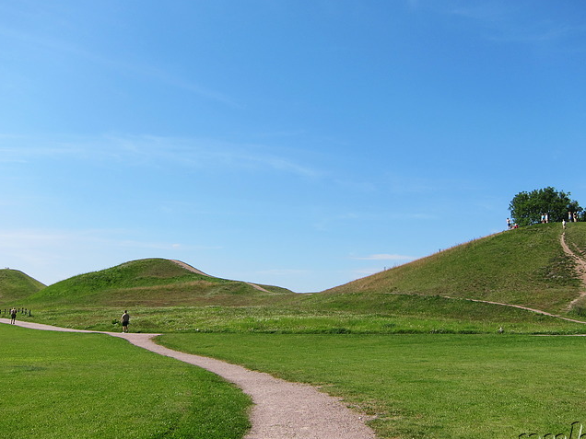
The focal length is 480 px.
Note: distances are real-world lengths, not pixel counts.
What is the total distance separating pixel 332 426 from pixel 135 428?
4845mm

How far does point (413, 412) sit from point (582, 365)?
1341 cm

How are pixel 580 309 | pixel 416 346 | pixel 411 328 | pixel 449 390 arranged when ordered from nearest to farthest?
pixel 449 390, pixel 416 346, pixel 411 328, pixel 580 309

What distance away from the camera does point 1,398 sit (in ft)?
50.4

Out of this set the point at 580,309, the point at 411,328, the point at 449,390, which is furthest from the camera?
the point at 580,309

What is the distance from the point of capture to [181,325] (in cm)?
5428

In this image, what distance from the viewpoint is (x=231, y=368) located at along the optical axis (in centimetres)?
2423

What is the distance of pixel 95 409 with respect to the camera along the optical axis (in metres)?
13.9

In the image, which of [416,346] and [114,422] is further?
[416,346]

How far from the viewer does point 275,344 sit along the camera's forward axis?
36.6 m

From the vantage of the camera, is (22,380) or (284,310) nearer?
(22,380)

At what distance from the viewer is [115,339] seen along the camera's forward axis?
135 ft

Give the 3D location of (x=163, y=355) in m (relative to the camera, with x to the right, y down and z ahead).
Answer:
(-7.91, 8.38, 30.02)

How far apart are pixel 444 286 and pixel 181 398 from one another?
6365 cm

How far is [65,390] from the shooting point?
16.5 meters

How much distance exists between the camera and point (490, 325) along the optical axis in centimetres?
4816

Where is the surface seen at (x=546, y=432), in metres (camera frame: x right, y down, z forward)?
(6.01, 5.04, 11.19)

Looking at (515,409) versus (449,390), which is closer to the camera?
(515,409)

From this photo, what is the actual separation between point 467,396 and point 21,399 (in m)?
13.9

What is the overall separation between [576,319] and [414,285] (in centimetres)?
2779

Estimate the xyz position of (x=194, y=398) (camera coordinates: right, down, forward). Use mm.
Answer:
(-3127, 5764, 15653)

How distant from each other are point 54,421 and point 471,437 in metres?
10.2

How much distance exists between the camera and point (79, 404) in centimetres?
1444
